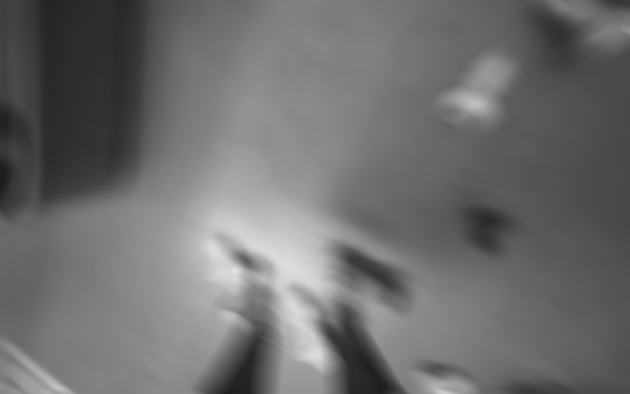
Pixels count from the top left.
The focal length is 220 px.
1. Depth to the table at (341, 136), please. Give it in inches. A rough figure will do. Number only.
6
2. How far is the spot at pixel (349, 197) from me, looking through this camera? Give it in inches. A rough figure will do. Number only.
6
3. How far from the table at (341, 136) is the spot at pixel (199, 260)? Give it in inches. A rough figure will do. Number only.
6
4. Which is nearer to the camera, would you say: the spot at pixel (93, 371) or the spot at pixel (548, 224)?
spot at pixel (548, 224)
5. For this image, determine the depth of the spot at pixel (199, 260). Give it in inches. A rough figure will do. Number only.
7
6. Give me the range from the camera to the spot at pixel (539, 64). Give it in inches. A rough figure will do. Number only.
5
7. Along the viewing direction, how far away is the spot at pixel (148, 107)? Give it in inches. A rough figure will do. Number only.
7
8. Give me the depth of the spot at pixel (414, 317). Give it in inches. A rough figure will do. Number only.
6
